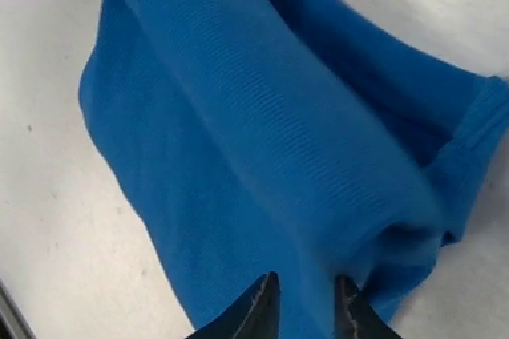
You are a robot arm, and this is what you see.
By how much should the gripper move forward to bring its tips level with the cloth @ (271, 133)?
About 0.049 m, forward only.
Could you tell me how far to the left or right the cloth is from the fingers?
0.012 m to the left.
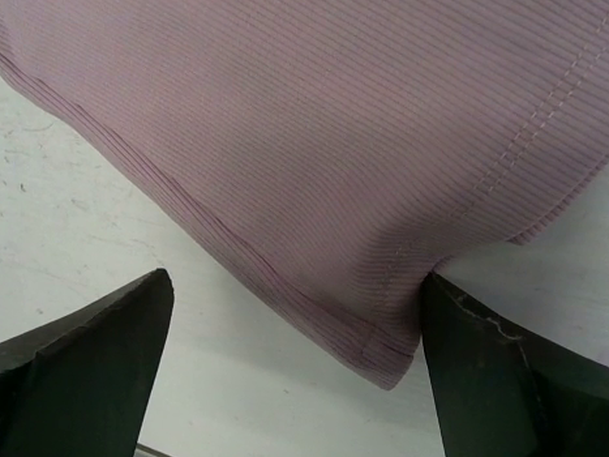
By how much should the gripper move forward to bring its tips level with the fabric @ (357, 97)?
About 0.025 m, forward only.
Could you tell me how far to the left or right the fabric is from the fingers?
0.017 m to the right.
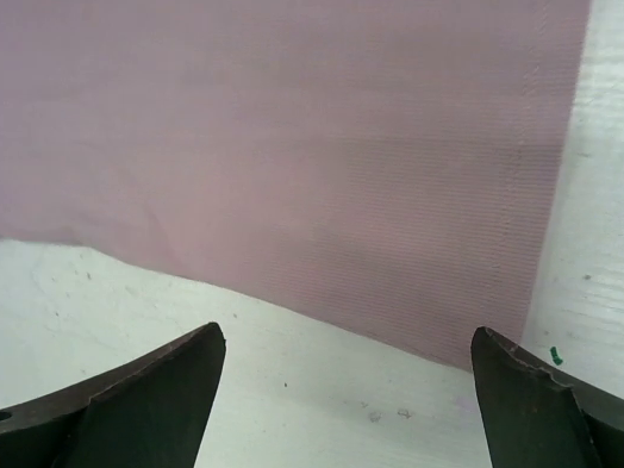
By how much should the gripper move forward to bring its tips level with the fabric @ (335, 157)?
About 0.083 m, forward only.
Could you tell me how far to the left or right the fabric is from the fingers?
0.007 m to the left.
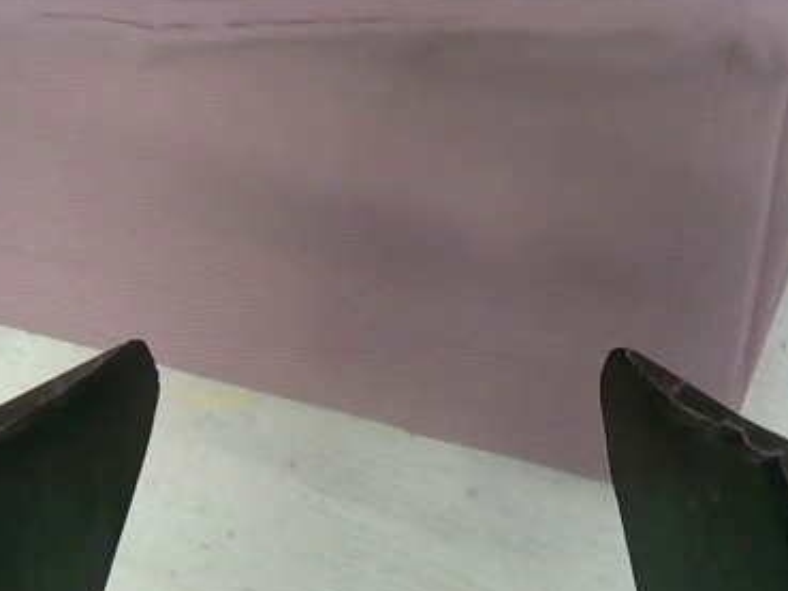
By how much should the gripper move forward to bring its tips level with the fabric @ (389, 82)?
About 0.092 m, forward only.
